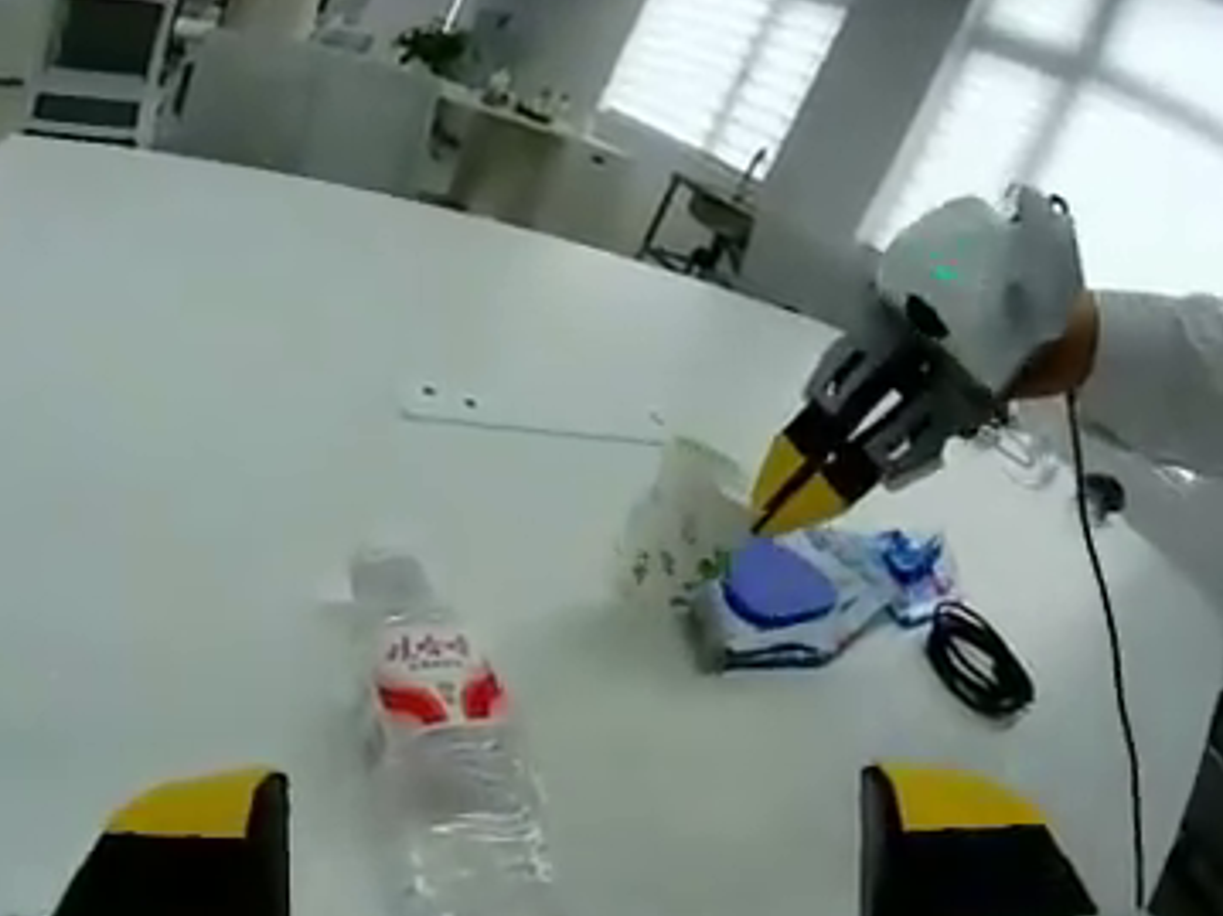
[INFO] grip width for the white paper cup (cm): 5.4
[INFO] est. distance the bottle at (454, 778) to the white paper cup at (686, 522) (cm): 17.6
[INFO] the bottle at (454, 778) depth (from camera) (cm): 22.6
